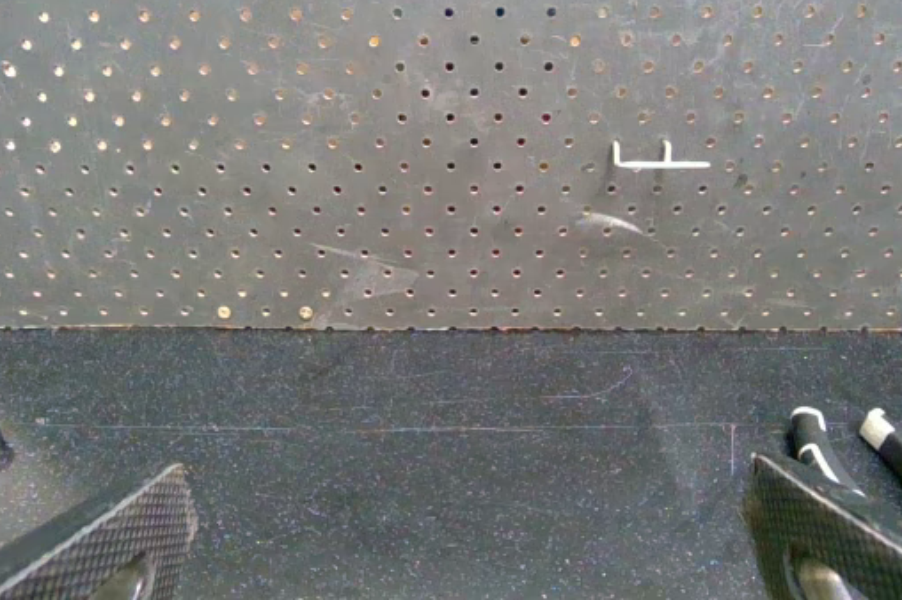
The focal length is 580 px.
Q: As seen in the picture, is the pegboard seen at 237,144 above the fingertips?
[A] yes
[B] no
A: A
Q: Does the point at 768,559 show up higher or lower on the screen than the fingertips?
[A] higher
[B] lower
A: B
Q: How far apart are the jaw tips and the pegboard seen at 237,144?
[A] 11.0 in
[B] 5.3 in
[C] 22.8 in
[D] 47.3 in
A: A
